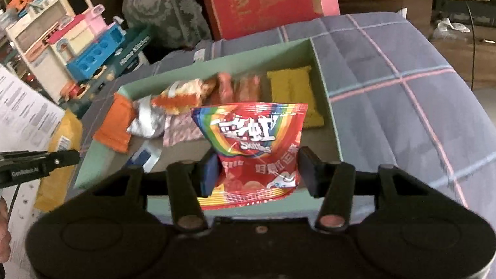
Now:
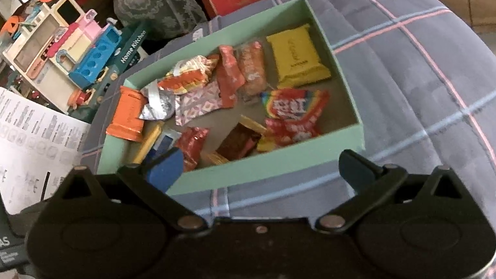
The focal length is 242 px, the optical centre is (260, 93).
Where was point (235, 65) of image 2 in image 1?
[231, 96]
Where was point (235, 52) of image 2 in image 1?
[233, 82]
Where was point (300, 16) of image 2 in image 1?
[304, 56]
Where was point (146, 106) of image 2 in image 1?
[136, 121]
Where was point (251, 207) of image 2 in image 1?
hidden
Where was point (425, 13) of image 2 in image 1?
[428, 71]
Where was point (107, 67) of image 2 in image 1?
[105, 66]
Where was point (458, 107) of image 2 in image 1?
[445, 172]
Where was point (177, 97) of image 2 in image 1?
[168, 117]
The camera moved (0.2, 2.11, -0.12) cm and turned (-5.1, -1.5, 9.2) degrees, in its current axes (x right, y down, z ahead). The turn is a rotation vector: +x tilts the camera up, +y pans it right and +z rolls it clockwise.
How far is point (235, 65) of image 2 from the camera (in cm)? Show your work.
Match in image 1: (231, 96)
Lens distortion: small
Without the rotation = (231, 96) rotated by (5.1, 1.5, -9.2) degrees = (236, 79)
Disparity in y = 79 - 65 = 14 px
Pixels from centre = 79 - 93 = -14 px
Depth = (focal length * move down - pixels from centre * move ahead) / disparity = (242 * 2.11 - (-14) * (-0.12)) / 14 = (510.62 - 1.68) / 14 = 508.94 / 14 = 36.4 cm
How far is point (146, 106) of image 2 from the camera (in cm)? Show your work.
Match in image 1: (136, 121)
Lens distortion: too large to triangulate
Estimated depth ~ 40.5 cm
